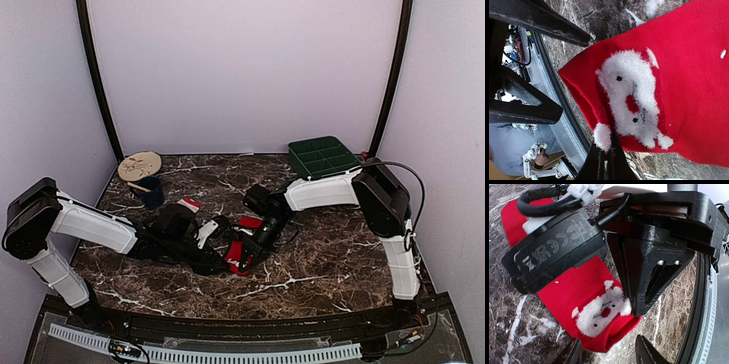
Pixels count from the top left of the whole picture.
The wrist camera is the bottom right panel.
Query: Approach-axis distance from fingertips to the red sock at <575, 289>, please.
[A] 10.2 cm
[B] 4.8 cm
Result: B
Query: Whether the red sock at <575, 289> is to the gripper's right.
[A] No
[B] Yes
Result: A
